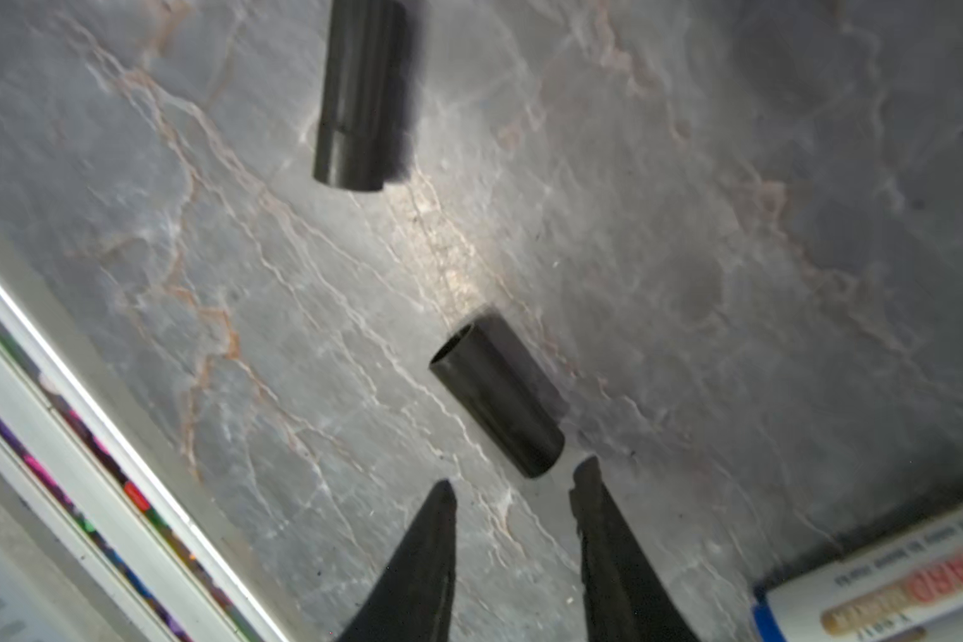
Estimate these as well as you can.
TCP to the black cap at pixel (497, 400) along tool axis = 12mm.
jaw alignment to the black cap at pixel (497, 400) = Left 3mm; up 17mm.
